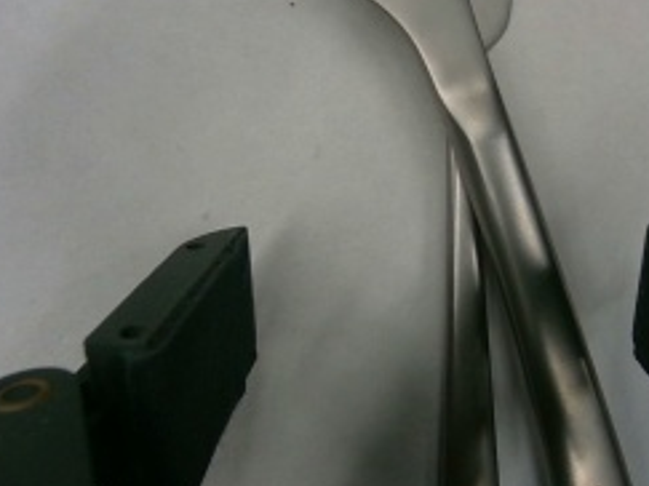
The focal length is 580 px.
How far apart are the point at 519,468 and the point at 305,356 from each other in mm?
47

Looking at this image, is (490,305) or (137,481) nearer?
(137,481)

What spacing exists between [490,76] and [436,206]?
0.027 m

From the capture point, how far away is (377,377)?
0.113 m

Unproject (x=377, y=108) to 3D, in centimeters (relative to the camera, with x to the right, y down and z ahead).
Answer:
(1.1, -2.7, 11.4)

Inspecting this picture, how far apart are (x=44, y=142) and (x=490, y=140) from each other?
0.086 m

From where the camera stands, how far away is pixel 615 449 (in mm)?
103

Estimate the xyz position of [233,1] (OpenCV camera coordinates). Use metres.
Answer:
(-0.018, -0.048, 0.116)

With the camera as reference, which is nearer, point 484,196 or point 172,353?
point 172,353

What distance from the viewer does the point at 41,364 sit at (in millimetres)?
119

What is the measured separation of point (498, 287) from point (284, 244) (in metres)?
0.042

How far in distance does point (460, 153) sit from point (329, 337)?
0.142ft

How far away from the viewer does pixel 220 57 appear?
11.7 centimetres

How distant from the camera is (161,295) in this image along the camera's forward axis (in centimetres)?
7.5

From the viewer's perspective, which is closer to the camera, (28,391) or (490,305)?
(28,391)

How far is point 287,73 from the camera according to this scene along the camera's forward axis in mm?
115

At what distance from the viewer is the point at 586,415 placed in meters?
0.102

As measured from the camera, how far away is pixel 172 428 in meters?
0.069

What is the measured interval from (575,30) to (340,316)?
74mm

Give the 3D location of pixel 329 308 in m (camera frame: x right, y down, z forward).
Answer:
(0.001, 0.013, 0.114)

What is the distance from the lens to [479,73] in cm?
10.0
